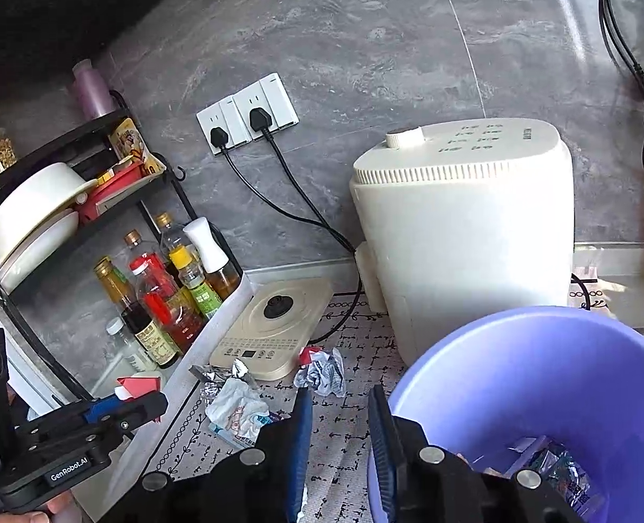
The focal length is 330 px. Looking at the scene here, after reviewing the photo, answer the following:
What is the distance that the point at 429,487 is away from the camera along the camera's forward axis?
0.061m

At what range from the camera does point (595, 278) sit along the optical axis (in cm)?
36.7

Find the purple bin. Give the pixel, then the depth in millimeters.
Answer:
(548, 372), 185 millimeters

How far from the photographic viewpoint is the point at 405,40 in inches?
13.36

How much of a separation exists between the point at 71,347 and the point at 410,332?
0.631 m

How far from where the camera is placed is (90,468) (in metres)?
0.114

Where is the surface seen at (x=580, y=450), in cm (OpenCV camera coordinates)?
(21.6, 14.7, 17.0)

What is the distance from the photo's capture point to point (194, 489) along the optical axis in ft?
0.203

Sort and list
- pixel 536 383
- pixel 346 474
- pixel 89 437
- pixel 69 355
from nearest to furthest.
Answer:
pixel 89 437, pixel 536 383, pixel 346 474, pixel 69 355

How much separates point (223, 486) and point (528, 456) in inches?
11.18

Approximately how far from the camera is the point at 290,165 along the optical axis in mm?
509

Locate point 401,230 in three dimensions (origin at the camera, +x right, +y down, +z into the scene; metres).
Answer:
(0.063, -0.025, 0.252)

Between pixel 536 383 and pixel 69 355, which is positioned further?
pixel 69 355

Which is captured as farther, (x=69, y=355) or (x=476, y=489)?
(x=69, y=355)

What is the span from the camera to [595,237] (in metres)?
0.361

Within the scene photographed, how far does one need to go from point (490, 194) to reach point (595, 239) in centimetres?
34.0

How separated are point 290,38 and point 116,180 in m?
0.359

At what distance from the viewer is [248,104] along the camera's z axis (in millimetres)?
461
